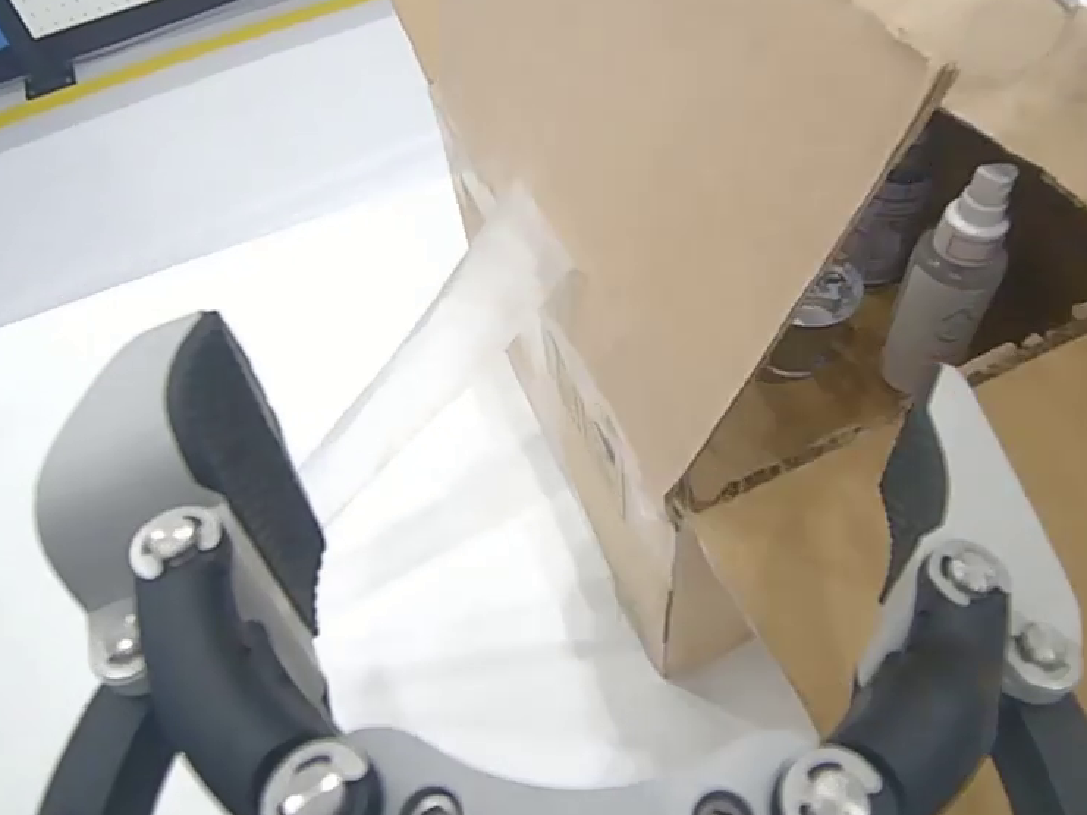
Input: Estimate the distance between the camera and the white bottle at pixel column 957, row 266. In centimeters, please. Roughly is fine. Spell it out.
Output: thirty centimetres
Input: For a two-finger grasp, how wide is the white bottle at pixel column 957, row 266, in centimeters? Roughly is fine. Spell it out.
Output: four centimetres
